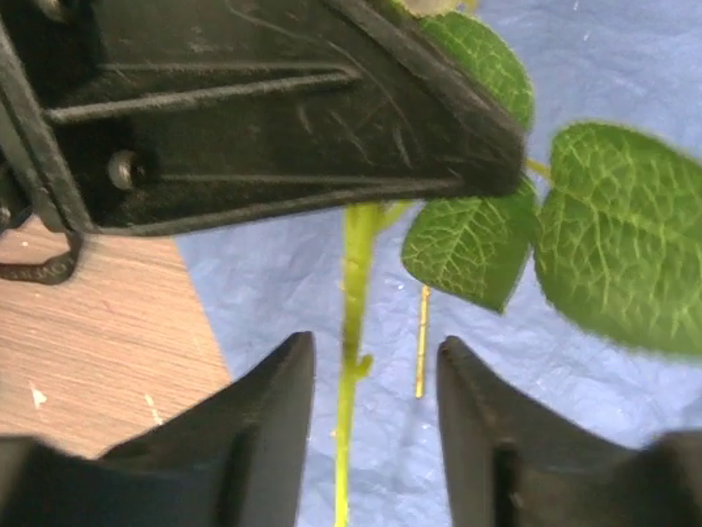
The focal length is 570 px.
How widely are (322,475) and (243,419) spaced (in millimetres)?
343

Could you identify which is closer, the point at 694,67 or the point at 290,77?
the point at 290,77

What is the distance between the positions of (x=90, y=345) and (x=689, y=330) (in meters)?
0.456

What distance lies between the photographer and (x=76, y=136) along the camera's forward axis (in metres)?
0.097

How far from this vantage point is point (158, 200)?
107 millimetres

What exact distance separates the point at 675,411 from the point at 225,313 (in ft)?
1.070

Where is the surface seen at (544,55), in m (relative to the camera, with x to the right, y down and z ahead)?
(0.141, -0.151, 0.406)

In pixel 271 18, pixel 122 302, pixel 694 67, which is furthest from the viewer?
pixel 122 302

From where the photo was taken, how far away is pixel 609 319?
0.344 ft

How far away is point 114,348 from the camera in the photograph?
1.497 feet

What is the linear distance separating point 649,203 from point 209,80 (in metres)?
0.080

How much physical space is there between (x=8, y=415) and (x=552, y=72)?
50.3 cm

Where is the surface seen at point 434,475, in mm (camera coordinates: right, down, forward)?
(59, 148, 389)

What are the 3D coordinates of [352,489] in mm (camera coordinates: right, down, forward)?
(1, 162, 400)

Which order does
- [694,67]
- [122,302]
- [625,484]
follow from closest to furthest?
1. [625,484]
2. [694,67]
3. [122,302]

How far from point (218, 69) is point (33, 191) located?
0.127 feet

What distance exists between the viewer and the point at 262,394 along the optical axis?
10.0cm

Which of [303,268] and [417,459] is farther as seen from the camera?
[303,268]

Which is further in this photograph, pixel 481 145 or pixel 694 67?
pixel 694 67

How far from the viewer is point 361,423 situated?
1.331 feet

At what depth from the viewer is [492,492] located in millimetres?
68

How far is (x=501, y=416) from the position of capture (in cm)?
8.8

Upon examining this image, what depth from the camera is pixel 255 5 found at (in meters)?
0.090
